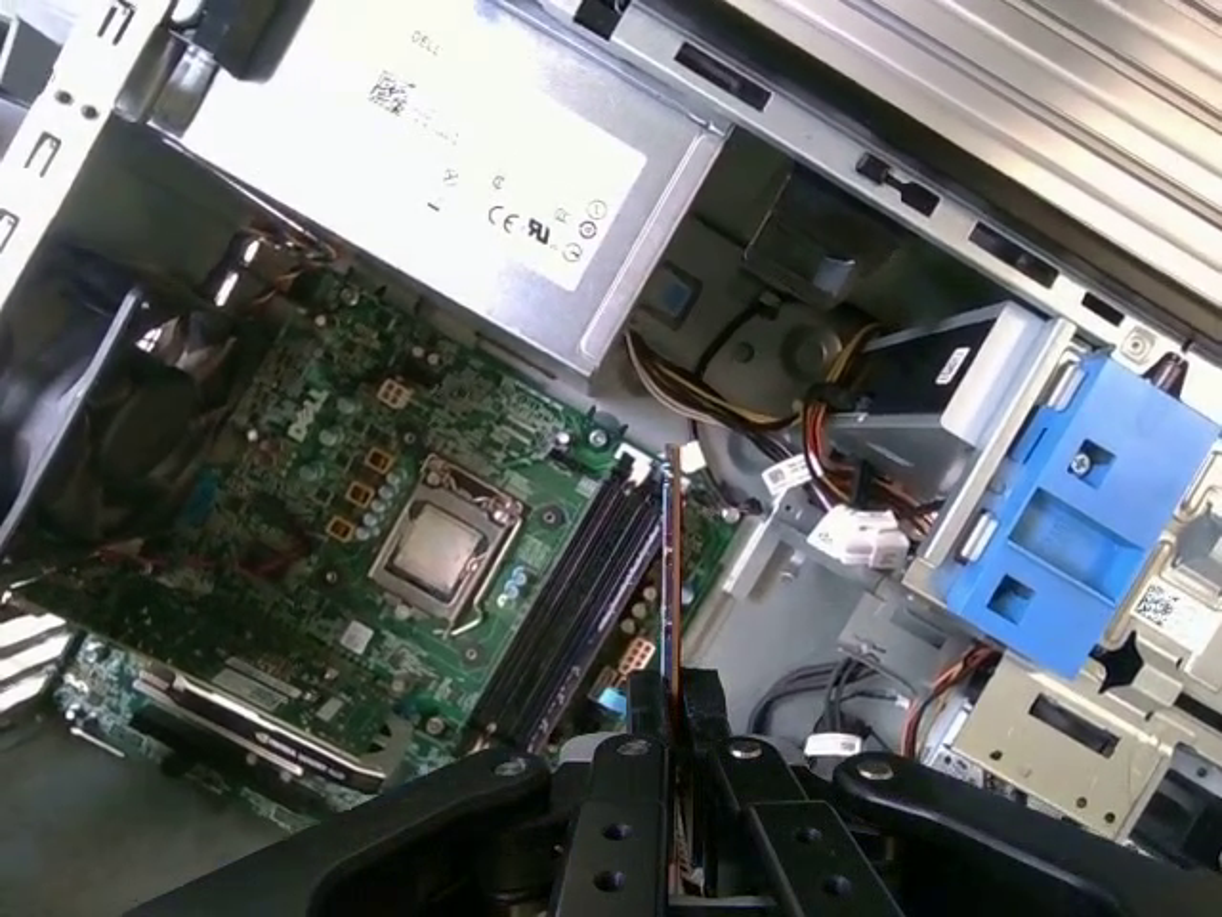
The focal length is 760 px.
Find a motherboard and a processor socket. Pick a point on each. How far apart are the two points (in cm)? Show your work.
Motherboard: pixel (401, 577), depth ~ 35.1 cm
Processor socket: pixel (455, 526), depth ~ 35.0 cm
Difference across the image ~ 3.5 cm
Depth difference = 35.1 - 35.0 = 0.1 cm
Straight-line distance = sqrt(difference across the image**2 + depth difference**2) = sqrt(3.5**2 + 0.1**2) = 3.5 cm
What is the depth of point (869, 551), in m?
0.242
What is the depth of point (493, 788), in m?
0.102
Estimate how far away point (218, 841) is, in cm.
33.7
